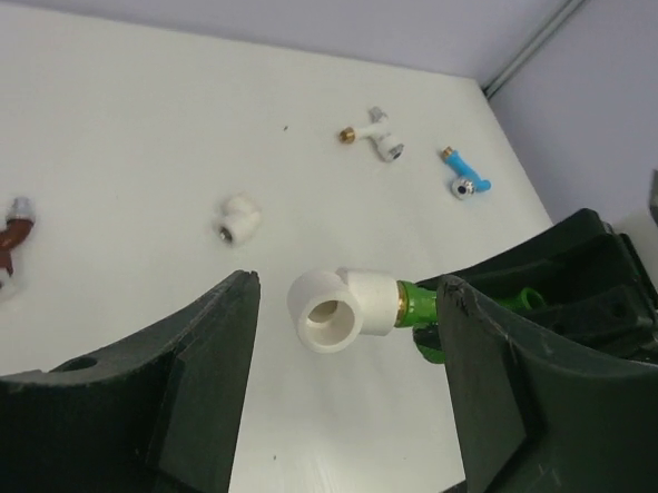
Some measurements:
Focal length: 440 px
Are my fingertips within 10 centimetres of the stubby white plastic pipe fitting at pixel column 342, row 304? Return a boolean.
True
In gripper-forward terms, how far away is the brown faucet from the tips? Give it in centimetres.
19.1
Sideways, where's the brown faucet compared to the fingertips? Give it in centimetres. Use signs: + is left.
+31.5
